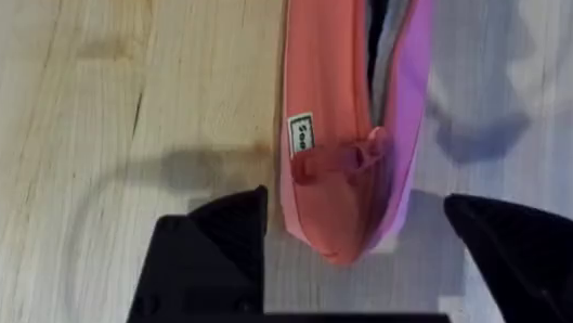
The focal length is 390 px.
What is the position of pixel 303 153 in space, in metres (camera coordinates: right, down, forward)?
(0.009, -0.004, 0.200)

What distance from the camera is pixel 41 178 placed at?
249 millimetres

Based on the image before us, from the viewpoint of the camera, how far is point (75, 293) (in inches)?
9.46

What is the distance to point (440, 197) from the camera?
26.8 cm

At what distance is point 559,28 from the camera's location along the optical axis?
0.291 meters

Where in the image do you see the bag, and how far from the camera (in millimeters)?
[331,108], 188 millimeters

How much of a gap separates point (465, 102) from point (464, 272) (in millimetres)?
114

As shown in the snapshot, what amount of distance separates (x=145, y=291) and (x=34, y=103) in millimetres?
220

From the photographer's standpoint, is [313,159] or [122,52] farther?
[122,52]

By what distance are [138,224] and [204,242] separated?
15.7 centimetres

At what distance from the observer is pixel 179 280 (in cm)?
9.7

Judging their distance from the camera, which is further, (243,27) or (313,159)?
(243,27)

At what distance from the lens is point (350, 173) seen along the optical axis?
0.180 metres

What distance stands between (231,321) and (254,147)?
184 mm

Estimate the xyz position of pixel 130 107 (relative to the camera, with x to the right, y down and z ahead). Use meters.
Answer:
(-0.104, -0.035, 0.259)

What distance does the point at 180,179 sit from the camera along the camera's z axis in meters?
0.255

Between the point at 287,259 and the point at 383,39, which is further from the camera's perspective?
the point at 287,259

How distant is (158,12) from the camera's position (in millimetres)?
270
